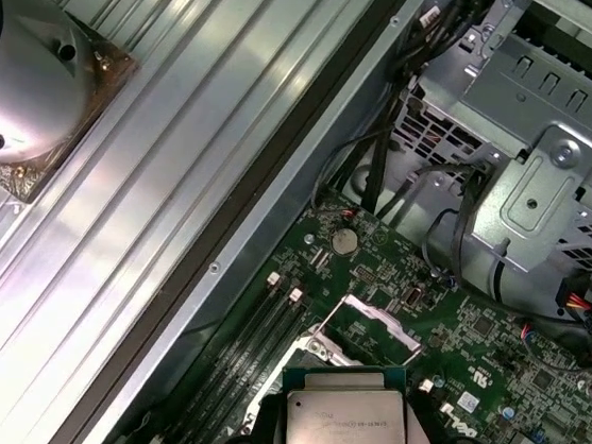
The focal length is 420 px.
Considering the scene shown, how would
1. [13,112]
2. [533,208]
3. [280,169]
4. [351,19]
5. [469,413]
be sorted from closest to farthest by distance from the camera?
[280,169] → [533,208] → [469,413] → [13,112] → [351,19]

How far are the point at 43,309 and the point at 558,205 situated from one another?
404 millimetres

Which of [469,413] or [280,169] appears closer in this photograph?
[280,169]

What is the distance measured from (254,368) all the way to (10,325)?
223 mm

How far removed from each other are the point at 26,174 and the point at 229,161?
0.176m

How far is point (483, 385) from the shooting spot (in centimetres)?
30.7

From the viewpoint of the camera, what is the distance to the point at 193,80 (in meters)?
0.382

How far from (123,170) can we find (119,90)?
73mm

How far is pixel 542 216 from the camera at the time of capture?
0.788ft

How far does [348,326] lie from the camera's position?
1.051 feet

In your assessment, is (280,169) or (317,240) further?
(317,240)

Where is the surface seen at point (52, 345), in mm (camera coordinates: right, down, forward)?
(-210, 107, 365)

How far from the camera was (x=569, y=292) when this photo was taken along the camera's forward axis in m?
0.274

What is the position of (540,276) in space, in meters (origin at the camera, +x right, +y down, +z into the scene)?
(0.195, 0.044, 0.327)

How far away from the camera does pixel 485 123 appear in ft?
0.826

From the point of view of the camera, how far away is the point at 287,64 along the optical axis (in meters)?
0.380

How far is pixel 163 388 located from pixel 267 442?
0.736ft

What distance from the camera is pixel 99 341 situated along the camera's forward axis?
0.364 meters

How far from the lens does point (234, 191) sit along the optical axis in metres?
0.186

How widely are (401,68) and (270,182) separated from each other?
0.146 meters

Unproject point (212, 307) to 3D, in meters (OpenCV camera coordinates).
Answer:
(-0.052, 0.053, 0.264)

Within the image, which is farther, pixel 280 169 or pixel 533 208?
pixel 533 208

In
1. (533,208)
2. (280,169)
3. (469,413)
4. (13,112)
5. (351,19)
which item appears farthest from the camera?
(351,19)
